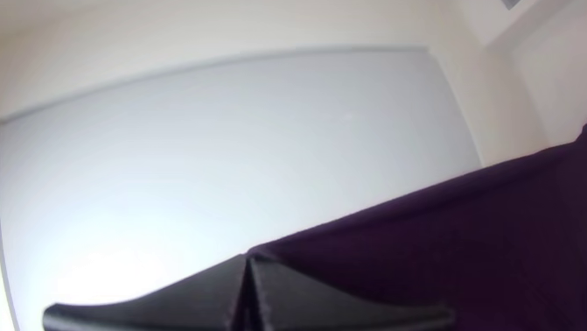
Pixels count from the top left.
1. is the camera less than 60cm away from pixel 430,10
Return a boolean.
false
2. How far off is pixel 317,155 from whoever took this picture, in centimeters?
It's roughly 91.2cm from the lens.
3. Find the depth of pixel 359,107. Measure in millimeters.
Somewhere near 1003mm.
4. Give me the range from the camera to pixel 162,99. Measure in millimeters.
Estimated at 842mm.
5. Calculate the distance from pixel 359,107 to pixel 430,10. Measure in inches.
34.9in or so.
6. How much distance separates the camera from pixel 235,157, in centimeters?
84.7cm, roughly.
